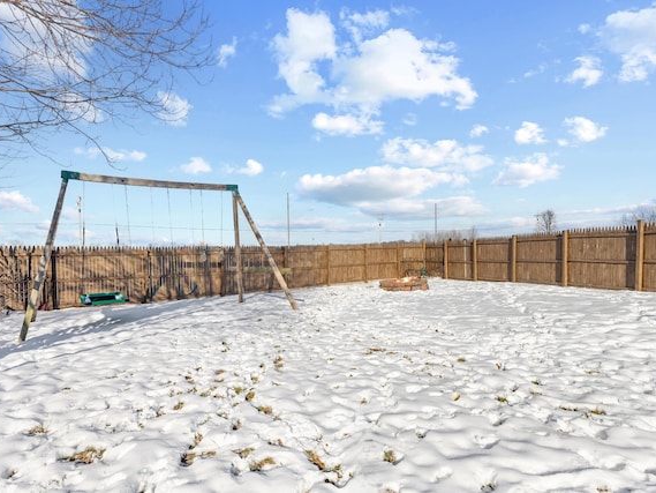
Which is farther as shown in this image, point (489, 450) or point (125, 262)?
point (125, 262)

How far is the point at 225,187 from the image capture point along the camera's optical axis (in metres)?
8.97

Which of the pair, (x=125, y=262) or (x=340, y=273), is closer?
(x=125, y=262)

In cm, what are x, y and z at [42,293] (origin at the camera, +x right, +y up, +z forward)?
(-772, -129, 938)

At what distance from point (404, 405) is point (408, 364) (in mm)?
1319

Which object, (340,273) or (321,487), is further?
(340,273)

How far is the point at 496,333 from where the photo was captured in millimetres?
6208

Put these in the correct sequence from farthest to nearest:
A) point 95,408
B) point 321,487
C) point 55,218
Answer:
point 55,218 → point 95,408 → point 321,487

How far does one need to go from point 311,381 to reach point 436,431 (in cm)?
153

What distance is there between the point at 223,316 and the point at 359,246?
955 cm

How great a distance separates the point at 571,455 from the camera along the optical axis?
2483 mm

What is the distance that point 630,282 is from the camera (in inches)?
427

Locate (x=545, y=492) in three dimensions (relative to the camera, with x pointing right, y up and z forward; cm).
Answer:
(125, -142, 210)

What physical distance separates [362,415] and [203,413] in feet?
4.64

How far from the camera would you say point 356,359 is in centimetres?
479

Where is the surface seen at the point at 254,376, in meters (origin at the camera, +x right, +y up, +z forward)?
(-0.86, -1.52, 4.13)

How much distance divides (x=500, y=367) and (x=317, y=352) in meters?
2.38

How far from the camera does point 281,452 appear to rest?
2525 mm

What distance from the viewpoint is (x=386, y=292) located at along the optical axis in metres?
12.7

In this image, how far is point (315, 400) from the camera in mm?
3435

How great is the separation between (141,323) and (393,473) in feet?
21.9

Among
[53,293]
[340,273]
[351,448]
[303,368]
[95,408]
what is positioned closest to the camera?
[351,448]

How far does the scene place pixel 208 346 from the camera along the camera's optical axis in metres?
5.50
